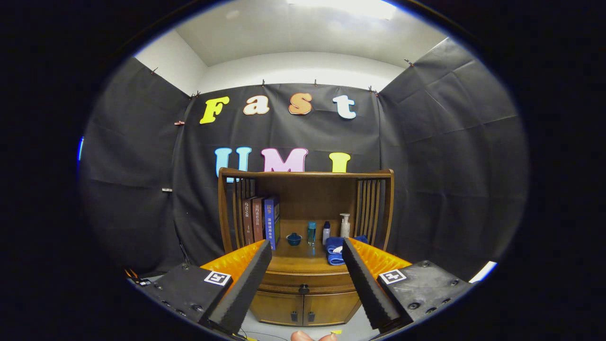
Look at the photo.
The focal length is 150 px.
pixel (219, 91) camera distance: 49 inches.
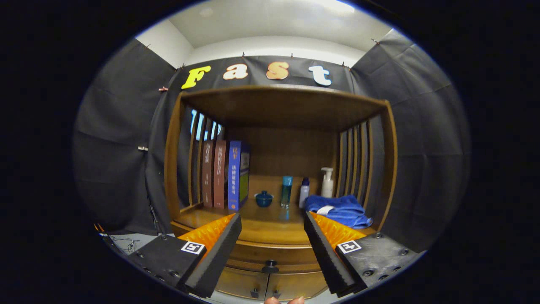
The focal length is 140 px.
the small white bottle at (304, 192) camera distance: 21 inches.
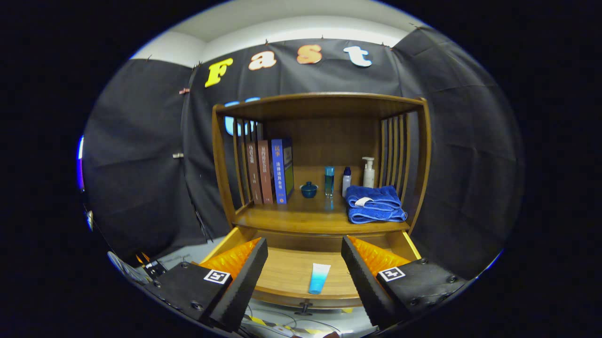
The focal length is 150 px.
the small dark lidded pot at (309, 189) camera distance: 25 inches.
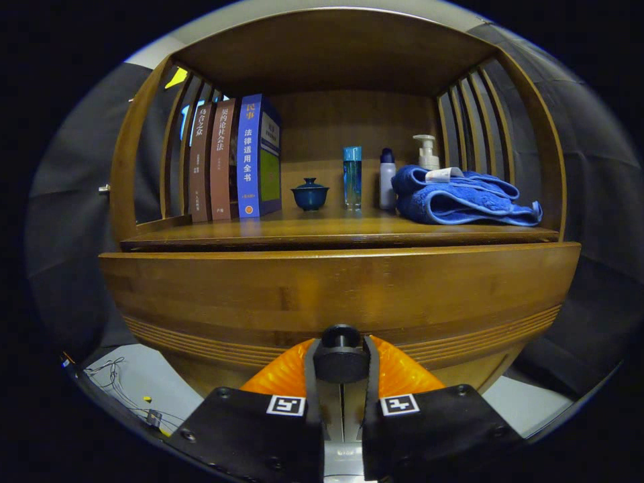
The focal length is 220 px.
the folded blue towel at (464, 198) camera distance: 8 inches.
